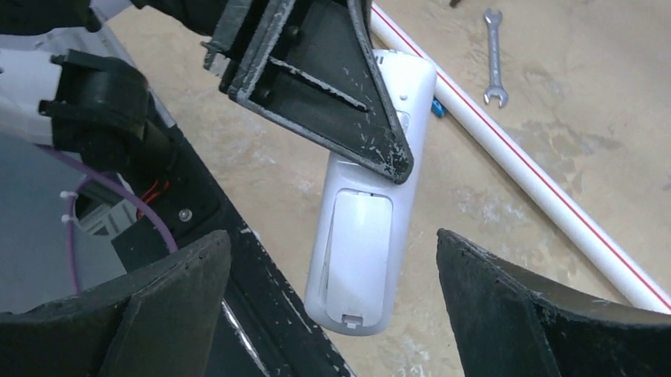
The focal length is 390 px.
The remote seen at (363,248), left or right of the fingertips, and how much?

0.6 in to the right

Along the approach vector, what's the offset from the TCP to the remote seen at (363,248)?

0.6 in

